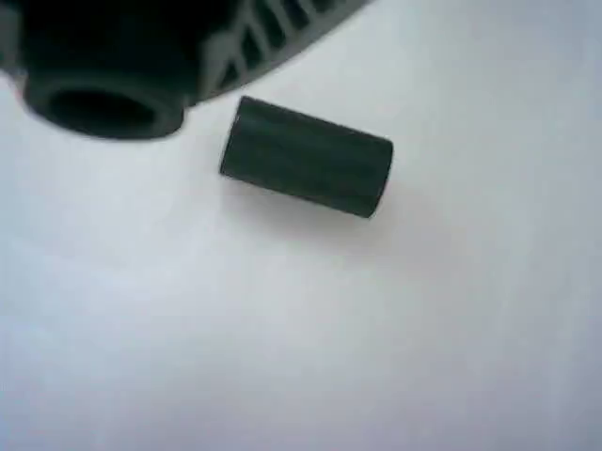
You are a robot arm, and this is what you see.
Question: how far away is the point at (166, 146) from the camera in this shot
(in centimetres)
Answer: 21.1 cm.

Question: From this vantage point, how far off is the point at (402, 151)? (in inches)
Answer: 8.4 in.

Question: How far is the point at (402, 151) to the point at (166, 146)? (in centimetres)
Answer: 11.8 cm.

